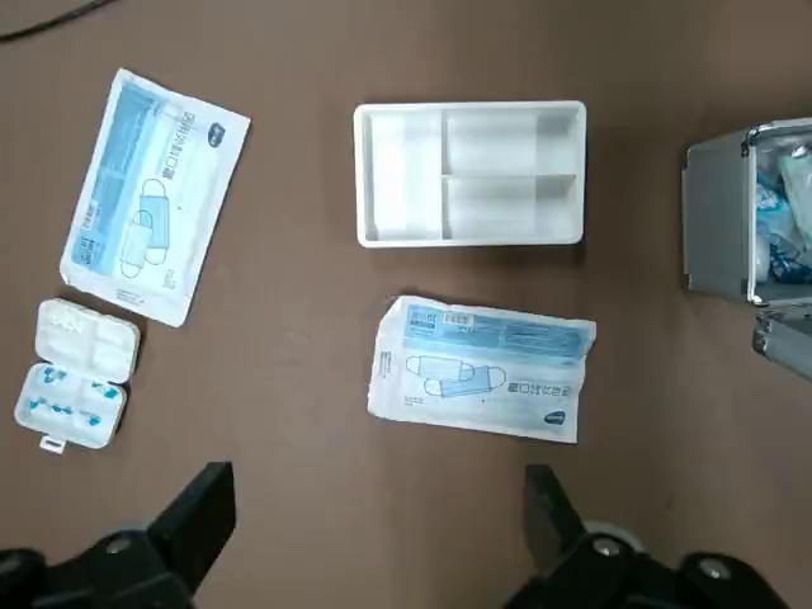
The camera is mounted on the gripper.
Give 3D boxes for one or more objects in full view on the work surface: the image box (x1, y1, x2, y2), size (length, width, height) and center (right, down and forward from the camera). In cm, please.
1. white compartment tray: [354, 102, 586, 247]; [23.7, 14.8, 2.7]; [6.7, -13.7, 52.6] cm
2. white blue mask packet: [368, 296, 596, 443]; [24.2, 14.3, 1.5]; [8.5, 7.4, 55.9] cm

